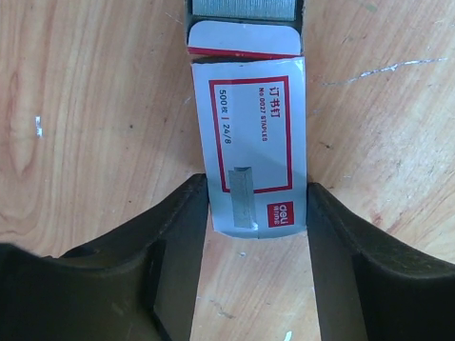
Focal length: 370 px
Looking through the camera, the red label at (281, 212) is about 0.141 metres away.
In reality, the red label at (281, 212) is 0.010 metres wide.
